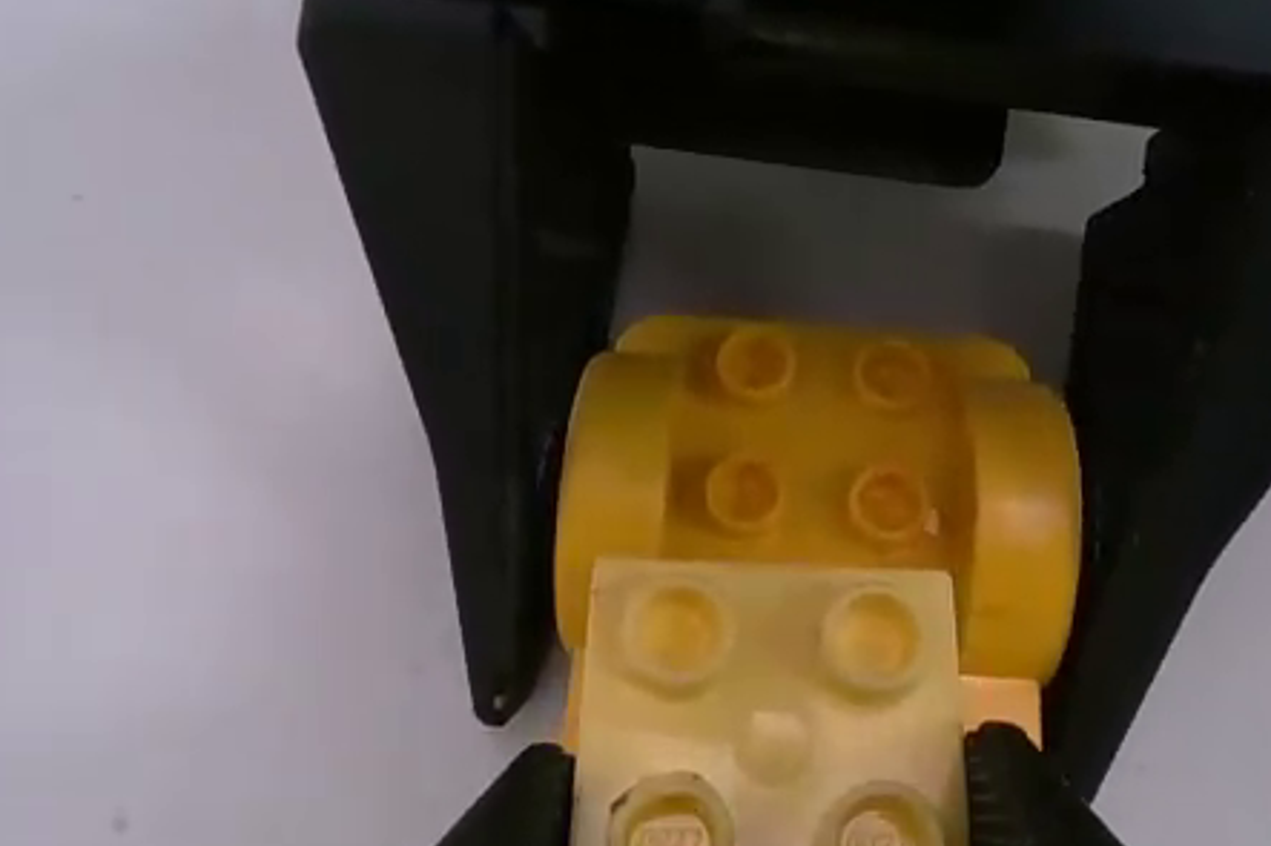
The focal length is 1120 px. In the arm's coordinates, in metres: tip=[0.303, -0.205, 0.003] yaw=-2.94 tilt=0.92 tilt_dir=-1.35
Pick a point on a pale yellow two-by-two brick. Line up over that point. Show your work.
Pale yellow two-by-two brick: at (770, 744)
Spot straight below the gripper: (770, 801)
Offset right in the picture ~ 0.000 m
Offset up in the picture ~ 0.004 m
Picture right, in the arm's axes = (cos(yaw), sin(yaw)) = (cos(-2.94), sin(-2.94)) = (-0.980, -0.200)
Picture up, in the arm's axes = (-sin(yaw), cos(yaw)) = (0.200, -0.980)
Move = offset right * picture right + offset up * picture up = 0.000 * (-0.980, -0.200) + 0.004 * (0.200, -0.980) = (0.001, -0.004) m
Target = tip + move = (0.303, -0.205) + (0.001, -0.004) = (0.304, -0.209) m
Length of the move = sqrt(0.001**2 + (-0.004)**2) = 0.004 m
Lined up before the move (within 0.02 m)? 0.004 < 0.02, so yes
